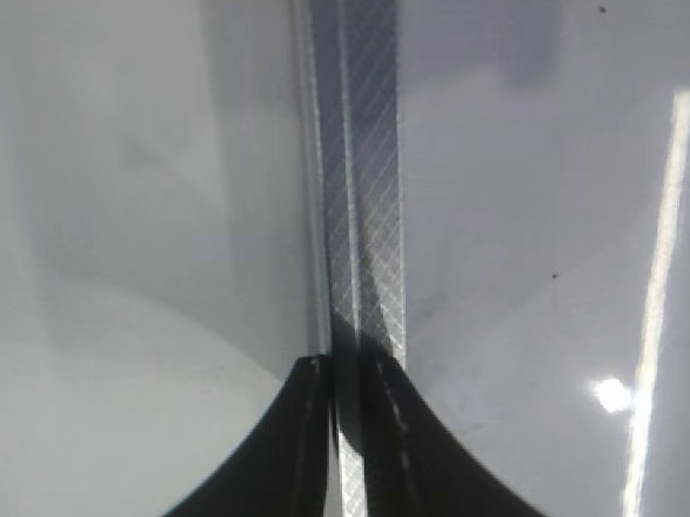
**is pixel (342,516) behind pixel (175,246) depth-wise
Answer yes or no.**
yes

**Would pixel (392,336) be farther from the viewpoint than pixel (187,505)? Answer yes or no.**
yes

**At what distance from the camera does pixel (546,119) appear?**
about 124 millimetres

**What distance is pixel (356,8) from the camera at?**
about 106 millimetres

**what depth is pixel (239,22) at**
about 103 millimetres

**Distance between pixel (342,516) and pixel (392,336) please**
about 47 millimetres

**Taking depth into account, what's the distance between pixel (187,505) and pixel (546,119)?**
about 101 millimetres

